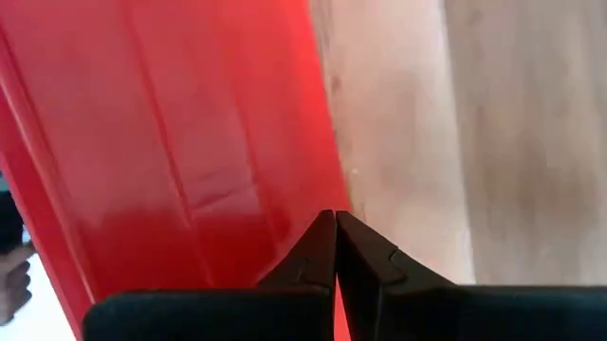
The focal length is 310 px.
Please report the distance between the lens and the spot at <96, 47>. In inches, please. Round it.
about 4in
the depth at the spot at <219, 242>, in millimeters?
about 119mm
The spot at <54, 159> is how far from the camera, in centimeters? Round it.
about 10cm
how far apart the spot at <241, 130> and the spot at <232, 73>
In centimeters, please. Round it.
about 2cm
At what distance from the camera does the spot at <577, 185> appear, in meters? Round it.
about 0.09m
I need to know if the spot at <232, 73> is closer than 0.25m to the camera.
yes
